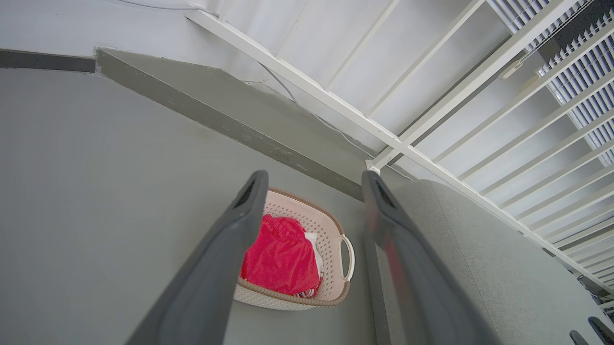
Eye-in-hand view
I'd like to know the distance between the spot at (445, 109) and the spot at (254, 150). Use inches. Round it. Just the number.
28
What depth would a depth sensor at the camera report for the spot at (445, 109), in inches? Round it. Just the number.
33
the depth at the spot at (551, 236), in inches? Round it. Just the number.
49
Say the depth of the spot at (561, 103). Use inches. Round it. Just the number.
32
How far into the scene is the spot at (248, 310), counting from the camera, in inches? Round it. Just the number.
19
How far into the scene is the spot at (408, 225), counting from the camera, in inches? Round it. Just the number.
3
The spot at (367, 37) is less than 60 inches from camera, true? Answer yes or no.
yes
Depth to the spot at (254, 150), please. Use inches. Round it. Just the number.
31
